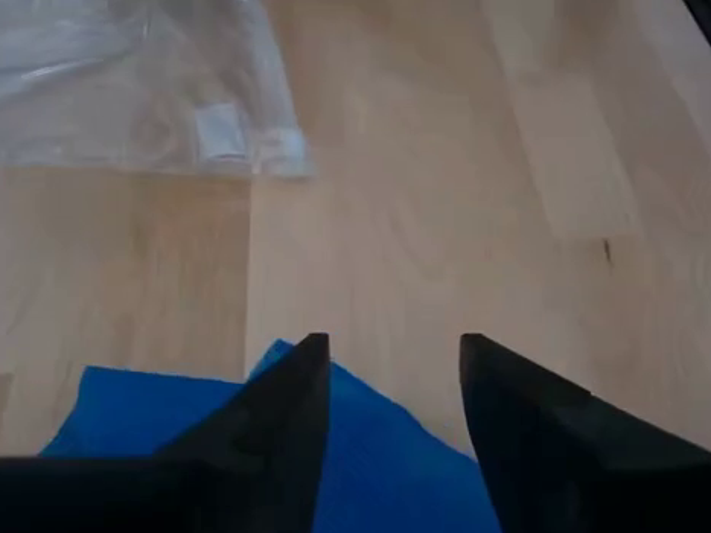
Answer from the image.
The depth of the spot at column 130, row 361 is 18.1cm.
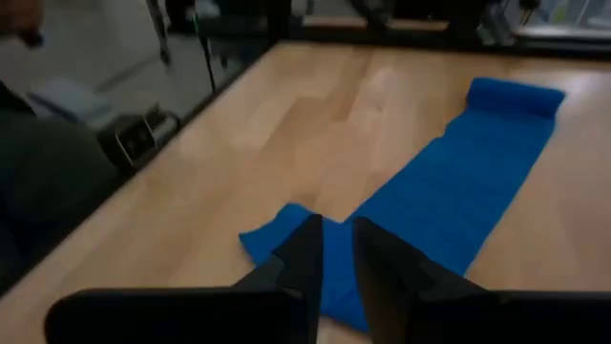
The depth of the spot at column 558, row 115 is 39.8cm.
